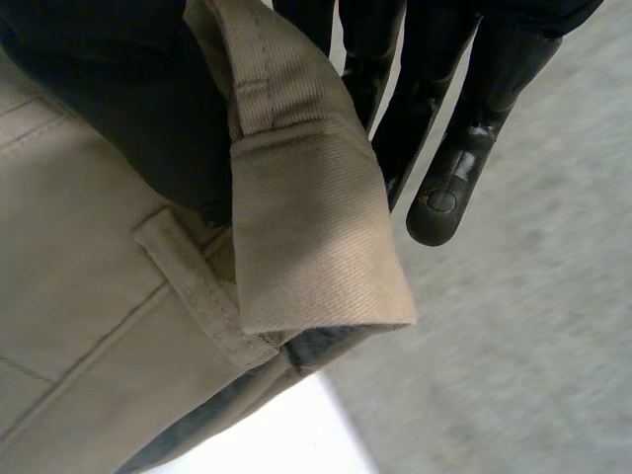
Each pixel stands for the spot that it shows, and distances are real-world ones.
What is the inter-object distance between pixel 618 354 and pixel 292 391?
1.443 ft

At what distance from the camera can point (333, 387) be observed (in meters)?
0.659

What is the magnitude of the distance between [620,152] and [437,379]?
0.410 m

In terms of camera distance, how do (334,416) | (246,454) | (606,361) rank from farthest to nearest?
1. (334,416)
2. (606,361)
3. (246,454)

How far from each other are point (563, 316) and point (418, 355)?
213mm

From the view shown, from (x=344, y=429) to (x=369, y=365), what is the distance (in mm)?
105

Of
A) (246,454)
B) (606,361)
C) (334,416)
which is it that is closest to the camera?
(246,454)

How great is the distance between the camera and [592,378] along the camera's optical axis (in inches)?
20.44

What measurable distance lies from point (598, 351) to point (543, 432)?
137 mm

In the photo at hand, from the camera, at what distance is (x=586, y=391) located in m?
0.522

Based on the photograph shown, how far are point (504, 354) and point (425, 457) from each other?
20.7cm

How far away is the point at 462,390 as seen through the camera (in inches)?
23.02

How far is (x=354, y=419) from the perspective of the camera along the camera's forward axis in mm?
651

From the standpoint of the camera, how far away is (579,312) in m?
0.529

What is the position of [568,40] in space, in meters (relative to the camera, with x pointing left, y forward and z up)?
(-0.364, 0.549, 0.275)

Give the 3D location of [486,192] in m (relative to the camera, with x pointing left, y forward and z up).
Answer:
(-0.262, 0.584, 0.063)

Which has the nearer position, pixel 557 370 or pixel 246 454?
pixel 246 454

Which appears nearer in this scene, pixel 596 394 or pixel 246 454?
pixel 246 454

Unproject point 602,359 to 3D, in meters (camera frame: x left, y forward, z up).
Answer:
(-0.388, 0.516, -0.169)

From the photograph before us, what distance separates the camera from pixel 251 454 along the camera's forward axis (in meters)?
0.423

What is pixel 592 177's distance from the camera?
0.530m

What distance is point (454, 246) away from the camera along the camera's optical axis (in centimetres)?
60.0
